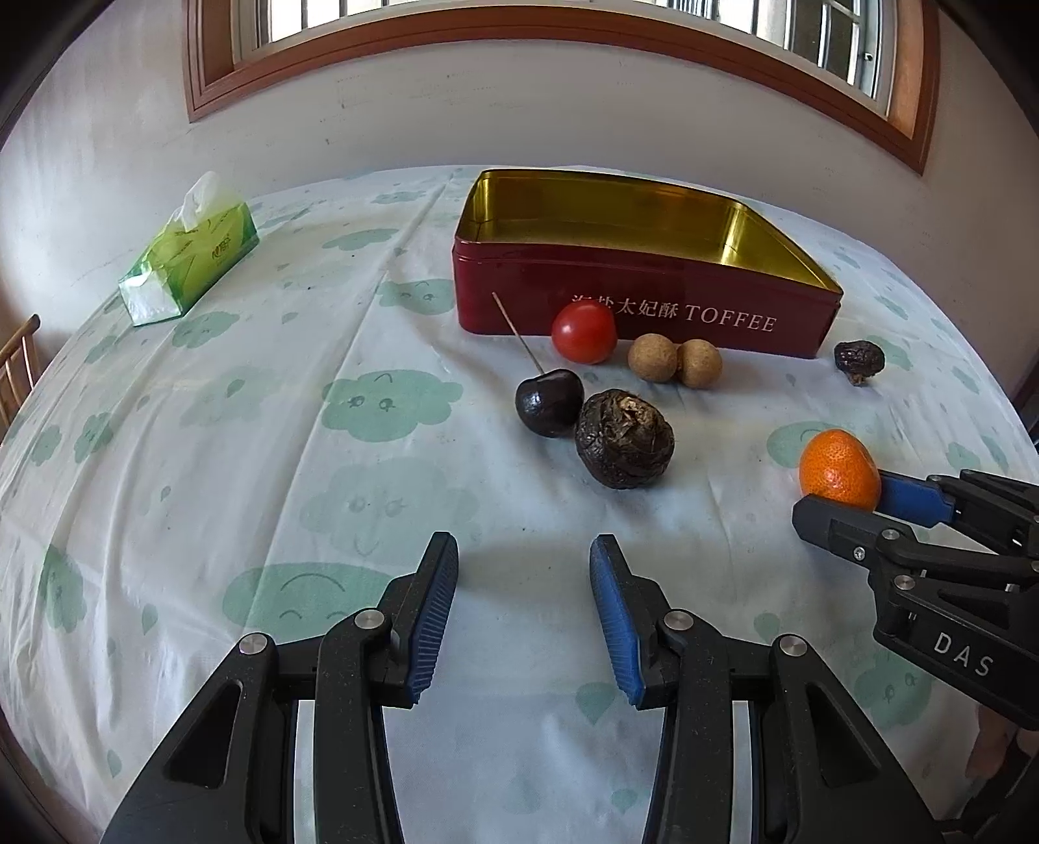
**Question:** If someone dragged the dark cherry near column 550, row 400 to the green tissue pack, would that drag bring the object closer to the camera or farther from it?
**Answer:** farther

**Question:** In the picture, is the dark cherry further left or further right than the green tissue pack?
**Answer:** right

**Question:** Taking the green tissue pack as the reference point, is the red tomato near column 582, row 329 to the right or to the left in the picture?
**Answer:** right

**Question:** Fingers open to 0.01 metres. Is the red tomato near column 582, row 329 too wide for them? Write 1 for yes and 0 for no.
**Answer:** 1

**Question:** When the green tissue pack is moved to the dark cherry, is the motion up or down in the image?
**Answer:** down

